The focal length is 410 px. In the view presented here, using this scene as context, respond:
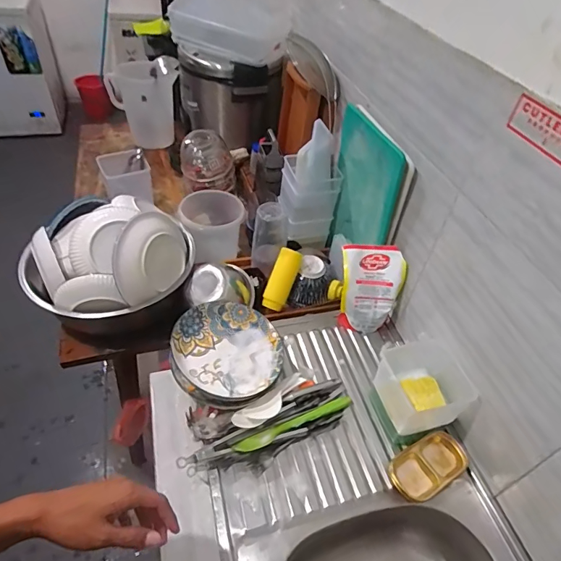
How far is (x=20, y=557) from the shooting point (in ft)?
4.07

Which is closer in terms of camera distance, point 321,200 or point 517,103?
point 517,103

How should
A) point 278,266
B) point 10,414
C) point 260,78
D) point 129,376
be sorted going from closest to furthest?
1. point 278,266
2. point 129,376
3. point 260,78
4. point 10,414

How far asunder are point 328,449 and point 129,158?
3.238ft

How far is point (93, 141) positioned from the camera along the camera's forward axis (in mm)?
1541

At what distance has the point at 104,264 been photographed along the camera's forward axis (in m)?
0.86

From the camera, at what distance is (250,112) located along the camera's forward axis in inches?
57.53

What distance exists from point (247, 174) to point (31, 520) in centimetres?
125.3

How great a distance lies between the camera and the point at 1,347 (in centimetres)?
184.6

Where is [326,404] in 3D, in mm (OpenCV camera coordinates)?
(92, 250, 831)

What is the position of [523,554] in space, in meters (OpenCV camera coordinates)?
(0.403, 0.455, 0.682)

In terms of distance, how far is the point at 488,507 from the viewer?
747 millimetres

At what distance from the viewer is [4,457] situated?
4.958ft

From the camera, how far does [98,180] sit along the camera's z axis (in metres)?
1.39

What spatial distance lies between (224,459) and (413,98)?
0.80 m

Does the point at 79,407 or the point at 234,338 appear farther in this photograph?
the point at 79,407

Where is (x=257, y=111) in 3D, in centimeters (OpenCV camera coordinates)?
(-8.3, -60.4, 146.2)

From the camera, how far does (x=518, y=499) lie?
2.328 ft

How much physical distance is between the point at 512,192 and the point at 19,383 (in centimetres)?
180.5

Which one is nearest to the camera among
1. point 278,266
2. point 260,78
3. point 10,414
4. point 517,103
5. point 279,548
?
point 517,103

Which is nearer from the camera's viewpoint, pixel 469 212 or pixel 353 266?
pixel 469 212

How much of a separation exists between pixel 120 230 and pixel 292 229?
0.46 metres

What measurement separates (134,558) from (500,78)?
4.904 ft
